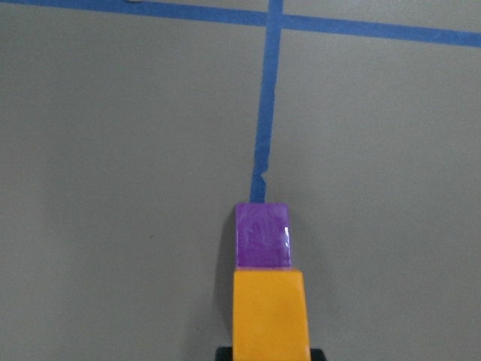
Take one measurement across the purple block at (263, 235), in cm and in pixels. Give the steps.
Real size ≈ 3.0 cm
Opposite edges: (236, 235), (288, 235)
Apparent size = 288 − 236 = 52 px
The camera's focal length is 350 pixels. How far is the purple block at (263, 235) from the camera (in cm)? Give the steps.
Depth = focal length × real size / apparent size = 350 × 3.0 / 52 = 20.2 cm
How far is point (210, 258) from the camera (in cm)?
22.2
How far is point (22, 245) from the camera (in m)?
0.221
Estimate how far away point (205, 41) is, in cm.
22.9
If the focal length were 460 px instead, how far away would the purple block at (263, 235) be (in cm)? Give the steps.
Depth = focal length × real size / apparent size = 460 × 3.0 / 52 = 26.5 cm
